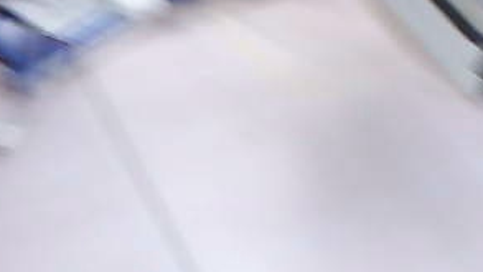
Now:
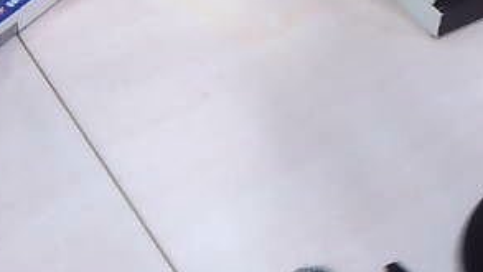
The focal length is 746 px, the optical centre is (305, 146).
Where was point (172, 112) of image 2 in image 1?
[218, 151]
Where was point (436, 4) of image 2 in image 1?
[477, 71]
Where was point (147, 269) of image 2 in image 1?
out of view
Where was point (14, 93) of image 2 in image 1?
[70, 119]
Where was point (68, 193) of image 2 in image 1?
[112, 218]
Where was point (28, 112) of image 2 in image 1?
[82, 138]
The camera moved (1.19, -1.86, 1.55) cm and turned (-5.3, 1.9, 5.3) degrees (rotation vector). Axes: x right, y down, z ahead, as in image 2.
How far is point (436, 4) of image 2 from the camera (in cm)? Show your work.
Match in image 1: (477, 71)
Lens distortion: small
Corrected for the turn = (477, 71) rotated by (5.3, -1.9, -5.3) degrees = (443, -13)
Disparity in y = -13 − 4 = -17 px
Pixels from centre = -13 − 146 = -159 px
Depth = (focal length × move down − pixels from centre × move ahead) ÷ disparity = (746 × (-1.86) − (-159) × 1.55) ÷ (-17) = (-1387.56 − (-246.45)) ÷ (-17) = -1141.11 ÷ (-17) = 67.1 cm
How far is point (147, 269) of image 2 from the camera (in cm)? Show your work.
Match in image 1: out of view, so can't triangulate
Depth by eye ≈ 51.1 cm
